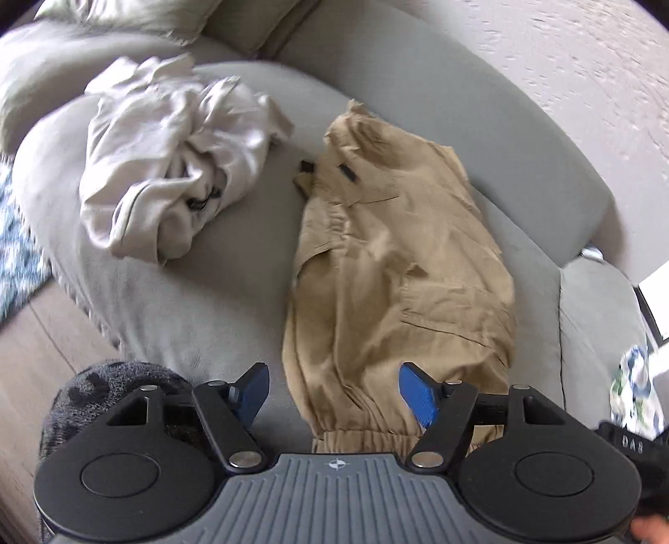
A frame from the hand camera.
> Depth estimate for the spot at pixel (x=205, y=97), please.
Roughly 23.0 cm from the viewpoint.
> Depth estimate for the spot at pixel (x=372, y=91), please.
Roughly 57.7 cm from the viewpoint.
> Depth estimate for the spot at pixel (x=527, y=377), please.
Roughly 32.1 cm from the viewpoint.
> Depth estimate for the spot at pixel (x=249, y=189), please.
Roughly 25.4 cm from the viewpoint.
